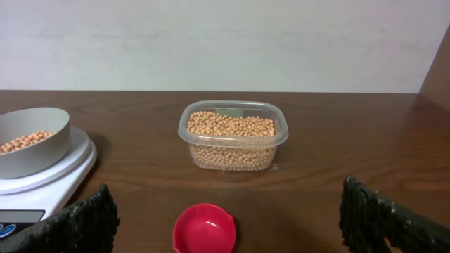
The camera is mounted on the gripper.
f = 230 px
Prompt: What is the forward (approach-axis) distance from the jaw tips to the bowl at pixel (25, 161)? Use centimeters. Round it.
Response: Along the tool axis, the bowl at pixel (25, 161) sits beyond the tool tip by 15 centimeters.

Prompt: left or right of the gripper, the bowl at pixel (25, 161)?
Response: To center on the bowl at pixel (25, 161), the arm must translate left.

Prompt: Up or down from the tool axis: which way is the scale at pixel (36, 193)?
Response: For pointing at the scale at pixel (36, 193), the required vertical shift in gripper coordinates is down.

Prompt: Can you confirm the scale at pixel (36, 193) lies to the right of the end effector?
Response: No.

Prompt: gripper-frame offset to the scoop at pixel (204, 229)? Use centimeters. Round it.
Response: The TCP reaches the scoop at pixel (204, 229) after a tool-frame translation of 2 centimeters to the left, 14 centimeters down and 11 centimeters forward.

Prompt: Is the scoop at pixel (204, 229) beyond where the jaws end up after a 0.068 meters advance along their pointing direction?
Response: Yes.

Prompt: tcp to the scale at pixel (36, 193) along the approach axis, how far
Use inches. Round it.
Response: Along the tool axis, the scale at pixel (36, 193) sits beyond the tool tip by 6 inches.

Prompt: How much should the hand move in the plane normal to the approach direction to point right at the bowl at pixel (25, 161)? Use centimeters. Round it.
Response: In the gripper's frame, pointing the fingers straight at the bowl at pixel (25, 161) calls for a shift of 23 centimeters to the left and 8 centimeters down.

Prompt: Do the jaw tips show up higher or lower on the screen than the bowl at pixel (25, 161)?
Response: The jaw tips are lower in the camera image.

